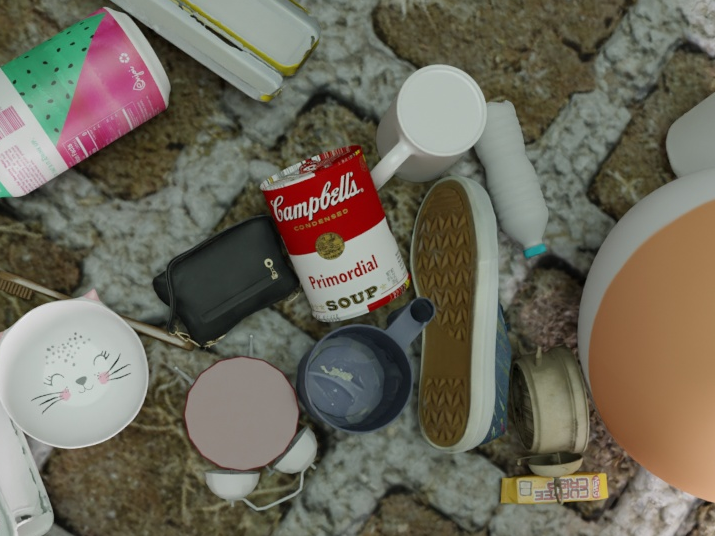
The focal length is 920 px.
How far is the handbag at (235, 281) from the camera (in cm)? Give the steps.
Opposite edges: (167, 325), (288, 257)
Physical span ≈ 11.4 cm
Span in the image = √((288 - 167)² + (325 - 257)²) = 139 px
Distance = focal length × physical span / span in the image = 920 × 11.4 / 139 = 75.5 cm
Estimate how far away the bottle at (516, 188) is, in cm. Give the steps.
Opposite edges: (488, 102), (538, 255)
Physical span ≈ 14.1 cm
Span in the image = √((538 - 488)² + (255 - 102)²) = 161 px
Distance = focal length × physical span / span in the image = 920 × 14.1 / 161 = 80.6 cm
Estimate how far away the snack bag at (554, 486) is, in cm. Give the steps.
Opposite edges: (500, 491), (607, 486)
Physical span ≈ 9.5 cm
Span in the image = √((607 - 500)² + (491 - 486)²) = 107 px
Distance = focal length × physical span / span in the image = 920 × 9.5 / 107 = 81.7 cm
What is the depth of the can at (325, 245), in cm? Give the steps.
Opposite edges: (306, 159), (366, 314)
Physical span ≈ 13.4 cm
Span in the image = √((366 - 306)² + (314 - 159)²) = 166 px
Distance = focal length × physical span / span in the image = 920 × 13.4 / 166 = 74.3 cm
